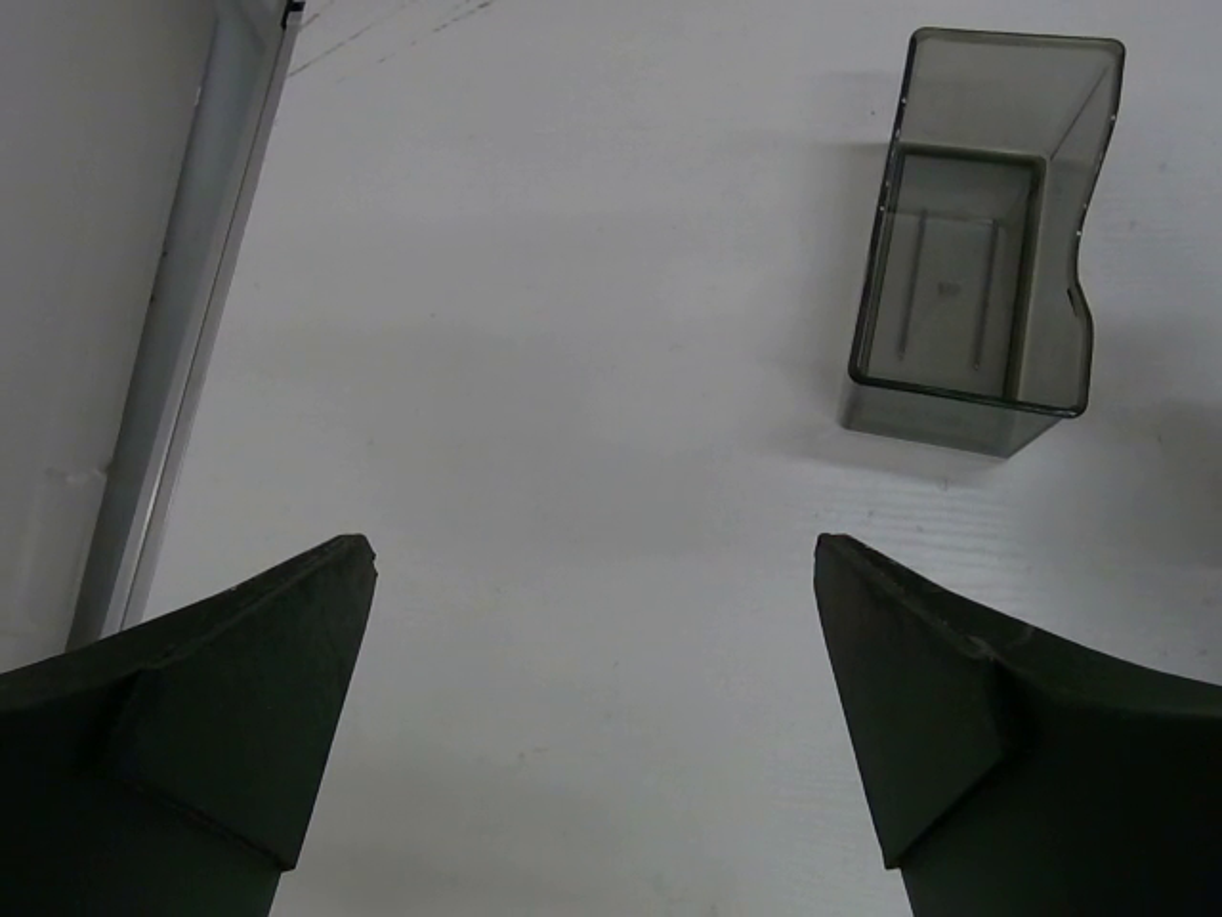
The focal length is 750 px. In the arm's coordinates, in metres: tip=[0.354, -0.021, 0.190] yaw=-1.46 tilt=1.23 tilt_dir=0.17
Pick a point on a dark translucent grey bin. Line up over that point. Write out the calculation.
Dark translucent grey bin: pixel (974, 339)
Spot straight below the gripper: (671, 643)
Offset right in the image ≈ 0.139 m
Offset up in the image ≈ 0.126 m
Image right, in the arm's axes = (cos(yaw), sin(yaw)) = (cos(-1.46), sin(-1.46)) = (0.111, -0.994)
Image up, in the arm's axes = (-sin(yaw), cos(yaw)) = (0.994, 0.111)
Move = offset right · image right + offset up · image up = 0.139 · (0.111, -0.994) + 0.126 · (0.994, 0.111) = (0.141, -0.124) m
Target = tip + move = (0.354, -0.021) + (0.141, -0.124) = (0.495, -0.145) m
Distance to move = √(0.141² + (-0.124)²) = 0.188 m
Already lined up (within 0.02 m)? 0.188 ≥ 0.02, so no
